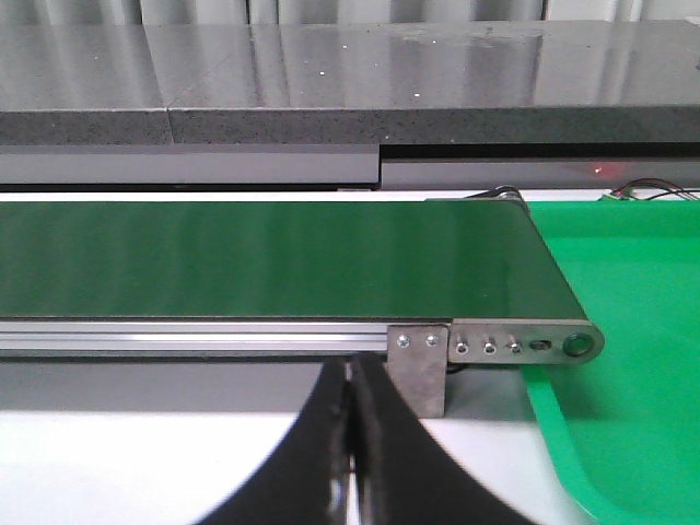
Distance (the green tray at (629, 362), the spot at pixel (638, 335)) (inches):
1.3
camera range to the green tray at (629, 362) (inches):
14.0
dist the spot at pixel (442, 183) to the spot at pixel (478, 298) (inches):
12.8
